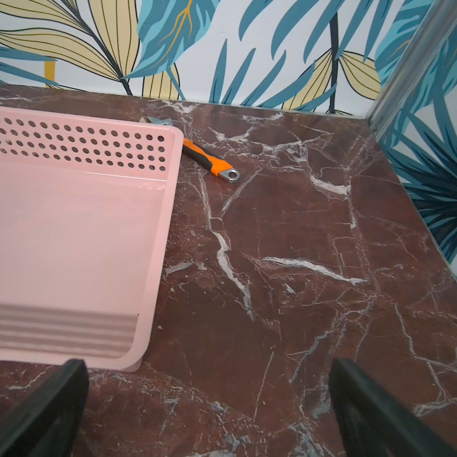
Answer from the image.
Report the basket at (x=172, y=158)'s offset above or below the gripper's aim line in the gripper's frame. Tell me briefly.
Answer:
A correction of 0.020m up.
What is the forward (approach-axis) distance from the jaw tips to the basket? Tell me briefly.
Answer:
Around 0.228m forward.
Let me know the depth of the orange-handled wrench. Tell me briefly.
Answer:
About 0.396m from the camera.
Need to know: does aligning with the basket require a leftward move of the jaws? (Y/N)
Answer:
Y
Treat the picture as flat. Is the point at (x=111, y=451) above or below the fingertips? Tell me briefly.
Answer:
In the picture, the point at (x=111, y=451) is below the fingertips.
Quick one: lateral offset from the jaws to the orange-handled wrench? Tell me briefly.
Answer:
Approximately 0.002m to the right.
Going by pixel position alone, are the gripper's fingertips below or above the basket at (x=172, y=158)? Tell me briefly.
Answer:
The gripper's fingertips appear below the basket at (x=172, y=158) in the photo.
